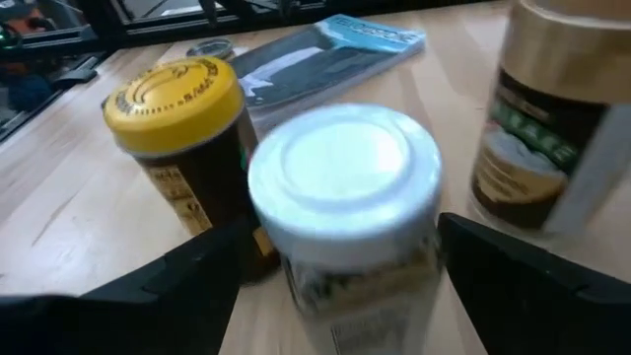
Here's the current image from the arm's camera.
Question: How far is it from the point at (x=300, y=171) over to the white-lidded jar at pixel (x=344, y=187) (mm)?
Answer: As the crow flies, the point at (x=300, y=171) to the white-lidded jar at pixel (x=344, y=187) is 12mm.

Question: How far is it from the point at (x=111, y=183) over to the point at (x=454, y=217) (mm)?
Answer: As the crow flies, the point at (x=111, y=183) to the point at (x=454, y=217) is 257mm.

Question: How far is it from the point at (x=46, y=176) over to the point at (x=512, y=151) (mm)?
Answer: As the crow flies, the point at (x=46, y=176) to the point at (x=512, y=151) is 346mm.

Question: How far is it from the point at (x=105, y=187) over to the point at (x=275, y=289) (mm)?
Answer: As the crow flies, the point at (x=105, y=187) to the point at (x=275, y=289) is 173mm.

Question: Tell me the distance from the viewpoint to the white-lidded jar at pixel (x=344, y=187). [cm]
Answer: The white-lidded jar at pixel (x=344, y=187) appears at a camera distance of 7.4cm.

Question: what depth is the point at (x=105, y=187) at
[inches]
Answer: From the viewpoint of this photo, the point at (x=105, y=187) is 9.9in away.

